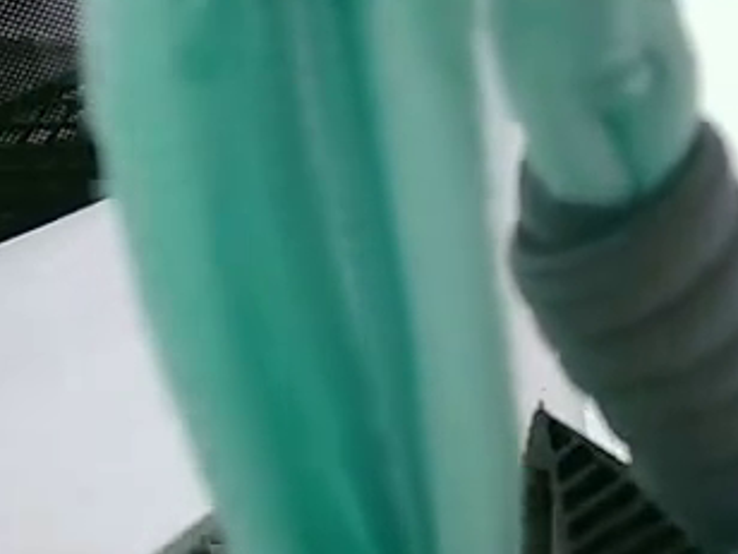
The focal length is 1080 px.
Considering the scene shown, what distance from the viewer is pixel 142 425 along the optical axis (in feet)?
1.112

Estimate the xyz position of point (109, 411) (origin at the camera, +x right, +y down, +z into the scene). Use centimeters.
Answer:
(-8.1, 4.2, 34.7)

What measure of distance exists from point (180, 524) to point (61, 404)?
7.6cm

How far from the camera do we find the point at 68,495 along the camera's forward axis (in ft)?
1.053

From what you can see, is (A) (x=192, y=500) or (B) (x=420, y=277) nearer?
(B) (x=420, y=277)

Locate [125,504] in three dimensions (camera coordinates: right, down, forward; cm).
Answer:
(-6.8, 6.4, 31.3)

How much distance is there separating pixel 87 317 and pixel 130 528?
108 millimetres

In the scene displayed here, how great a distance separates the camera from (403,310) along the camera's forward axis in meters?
0.125

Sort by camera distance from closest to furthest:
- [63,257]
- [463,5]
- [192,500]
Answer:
1. [463,5]
2. [192,500]
3. [63,257]

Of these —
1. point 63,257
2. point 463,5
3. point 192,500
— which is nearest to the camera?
point 463,5

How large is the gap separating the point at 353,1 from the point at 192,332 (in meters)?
0.040

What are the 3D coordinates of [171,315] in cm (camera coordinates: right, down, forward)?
(-2.2, 0.4, 12.1)

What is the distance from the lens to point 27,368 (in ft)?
1.227

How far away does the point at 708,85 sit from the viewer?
447 mm

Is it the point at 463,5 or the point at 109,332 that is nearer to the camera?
the point at 463,5

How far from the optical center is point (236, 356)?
122 millimetres

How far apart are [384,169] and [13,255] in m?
0.342

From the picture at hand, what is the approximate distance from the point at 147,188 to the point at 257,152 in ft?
0.040

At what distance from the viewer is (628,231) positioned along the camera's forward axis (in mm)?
126

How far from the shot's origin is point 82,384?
0.361 metres

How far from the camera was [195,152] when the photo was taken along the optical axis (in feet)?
0.382
